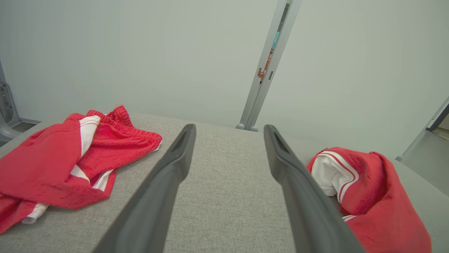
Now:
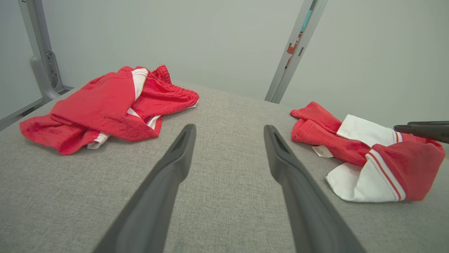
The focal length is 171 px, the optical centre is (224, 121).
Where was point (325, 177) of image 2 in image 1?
hidden
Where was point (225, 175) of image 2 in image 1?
[186, 239]
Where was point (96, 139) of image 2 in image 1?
[30, 214]
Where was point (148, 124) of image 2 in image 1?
[96, 185]
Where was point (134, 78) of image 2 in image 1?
[82, 129]
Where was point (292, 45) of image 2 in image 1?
[261, 69]
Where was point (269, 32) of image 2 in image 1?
[238, 58]
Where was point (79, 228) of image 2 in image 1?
out of view
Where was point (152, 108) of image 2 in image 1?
[103, 161]
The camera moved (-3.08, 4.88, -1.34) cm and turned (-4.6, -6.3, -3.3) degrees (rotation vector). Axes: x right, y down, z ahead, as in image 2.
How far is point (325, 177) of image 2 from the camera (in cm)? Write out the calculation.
In image 1: hidden, so can't triangulate
Estimated depth ≈ 25.7 cm
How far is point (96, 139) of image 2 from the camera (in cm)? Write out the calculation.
In image 1: (30, 214)
Lens distortion: too large to triangulate
Estimated depth ≈ 20.4 cm
